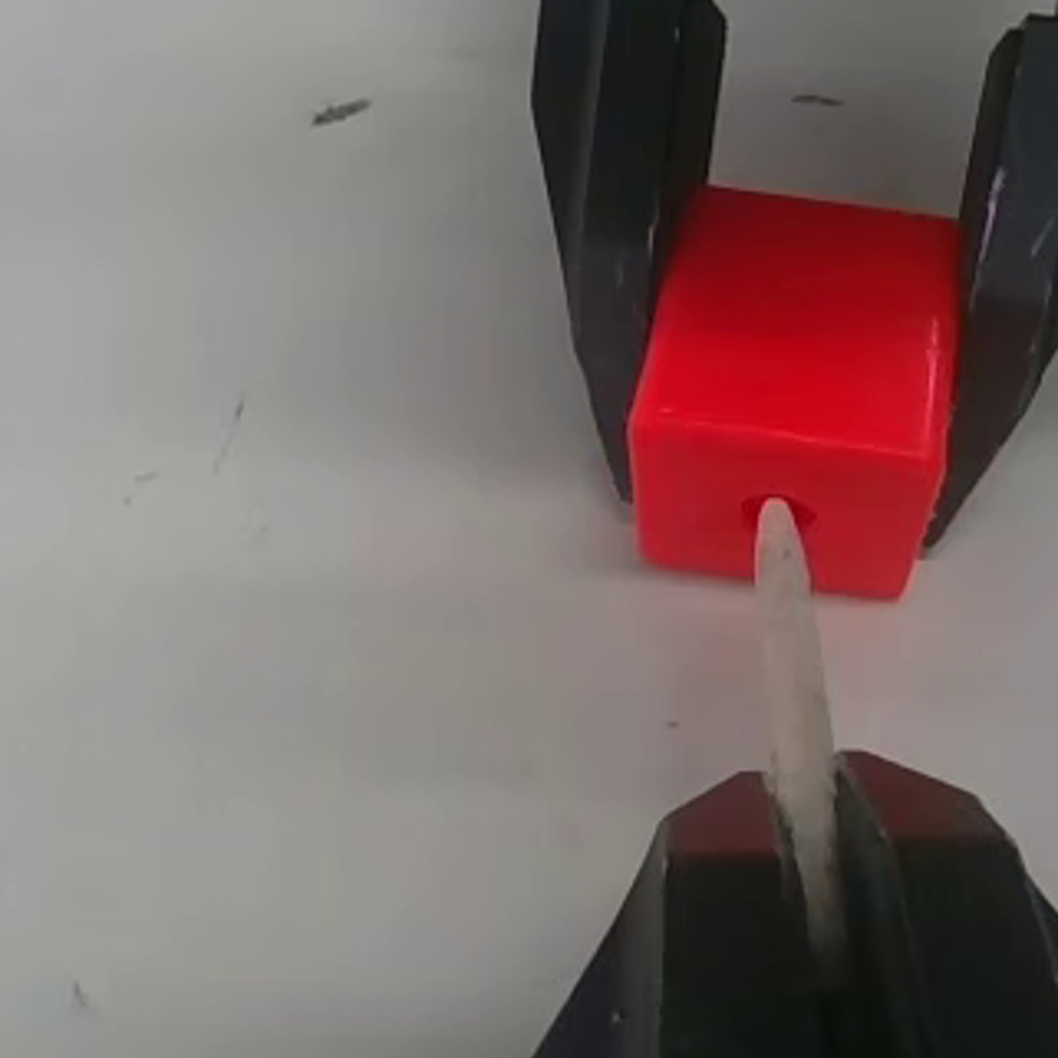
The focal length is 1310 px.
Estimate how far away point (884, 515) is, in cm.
12.6
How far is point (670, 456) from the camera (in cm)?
12.3
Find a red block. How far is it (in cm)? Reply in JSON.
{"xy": [795, 397], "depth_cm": 12.0}
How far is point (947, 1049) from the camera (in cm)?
6.3
